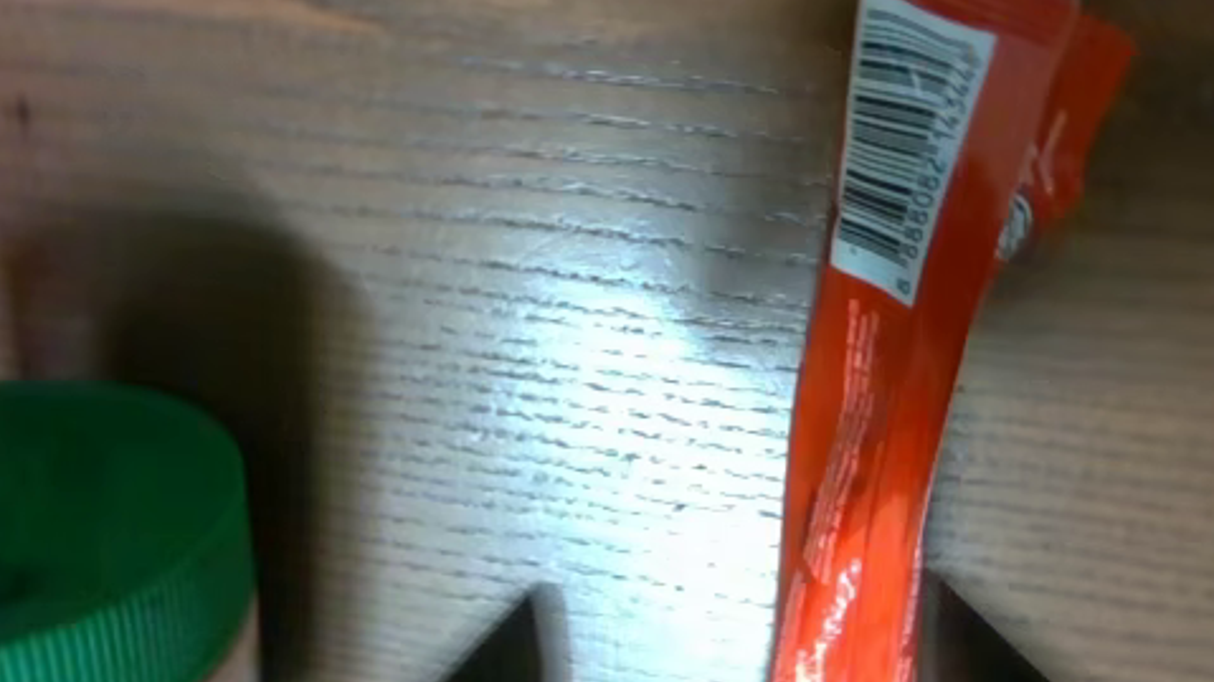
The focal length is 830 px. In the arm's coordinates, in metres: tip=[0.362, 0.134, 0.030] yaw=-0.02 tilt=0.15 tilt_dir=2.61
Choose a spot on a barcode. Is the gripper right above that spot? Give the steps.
Barcode: at (918, 69)
Going straight down, the gripper lands at: (752, 474)
Error right in the picture ≈ 0.020 m
Error up in the picture ≈ 0.062 m
Picture right, in the arm's axes = (cos(yaw), sin(yaw)) = (cos(-0.02), sin(-0.02)) = (1.000, -0.020)
Picture up, in the arm's axes = (-sin(yaw), cos(yaw)) = (0.020, 1.000)
Move = error right · picture right + error up · picture up = 0.020 · (1.000, -0.020) + 0.062 · (0.020, 1.000) = (0.021, 0.062) m
Target = tip + move = (0.362, 0.134) + (0.021, 0.062) = (0.383, 0.196) m
Distance to move = √(0.021² + 0.062²) = 0.065 m
Lined up (within 0.02 m)? 0.065 ≥ 0.02, so no
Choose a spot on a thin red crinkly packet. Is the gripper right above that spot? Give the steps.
Thin red crinkly packet: at (969, 34)
Going straight down, the gripper lands at: (752, 474)
Error right in the picture ≈ 0.025 m
Error up in the picture ≈ 0.067 m
Picture right, in the arm's axes = (cos(yaw), sin(yaw)) = (cos(-0.02), sin(-0.02)) = (1.000, -0.020)
Picture up, in the arm's axes = (-sin(yaw), cos(yaw)) = (0.020, 1.000)
Move = error right · picture right + error up · picture up = 0.025 · (1.000, -0.020) + 0.067 · (0.020, 1.000) = (0.026, 0.067) m
Target = tip + move = (0.362, 0.134) + (0.026, 0.067) = (0.388, 0.201) m
Distance to move = √(0.026² + 0.067²) = 0.072 m
Lined up (within 0.02 m)? 0.072 ≥ 0.02, so no
